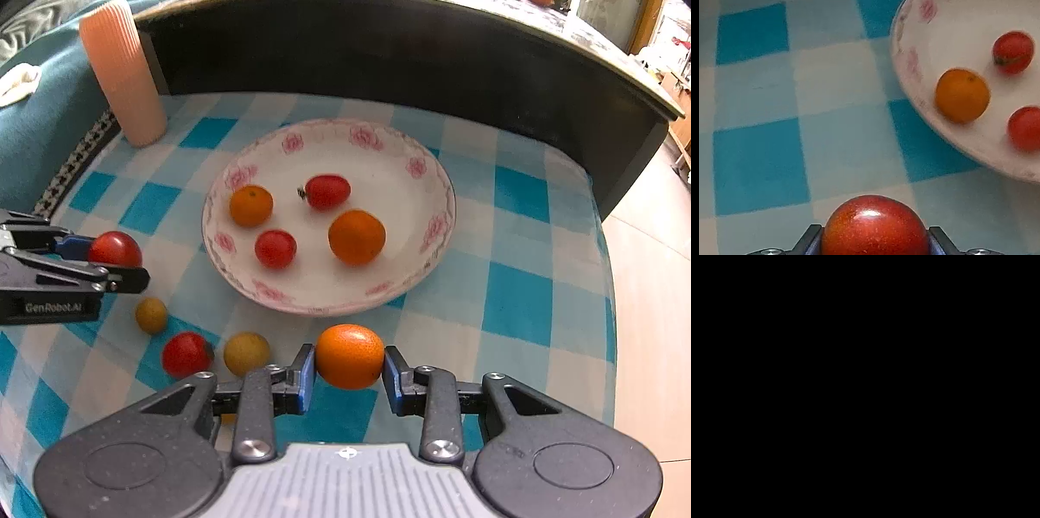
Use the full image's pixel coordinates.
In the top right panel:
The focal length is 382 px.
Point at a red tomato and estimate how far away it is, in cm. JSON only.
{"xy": [875, 244], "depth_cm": 12.3}
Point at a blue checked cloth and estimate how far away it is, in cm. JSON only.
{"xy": [757, 161], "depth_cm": 21.7}
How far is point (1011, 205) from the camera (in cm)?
20.9
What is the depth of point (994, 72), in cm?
24.6
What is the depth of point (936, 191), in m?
0.212
